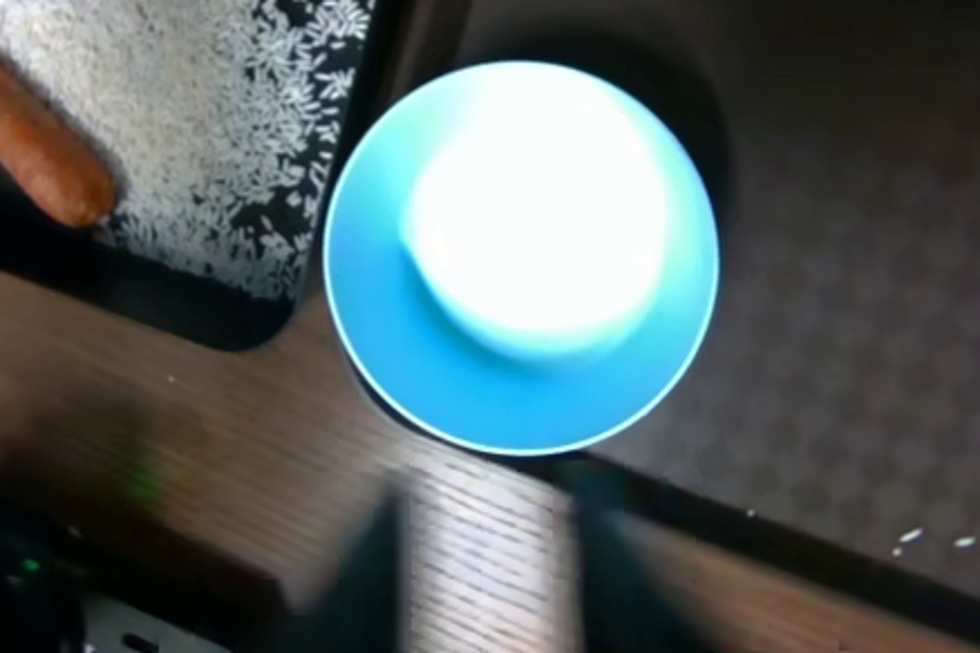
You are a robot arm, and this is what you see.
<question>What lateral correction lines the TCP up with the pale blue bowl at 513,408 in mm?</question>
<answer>right by 13</answer>
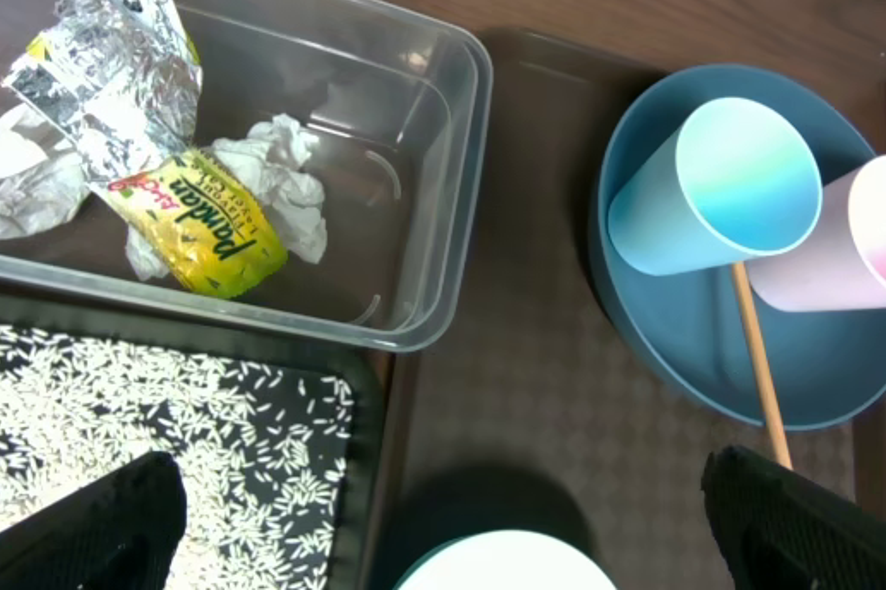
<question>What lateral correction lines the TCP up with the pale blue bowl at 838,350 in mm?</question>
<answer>right by 229</answer>
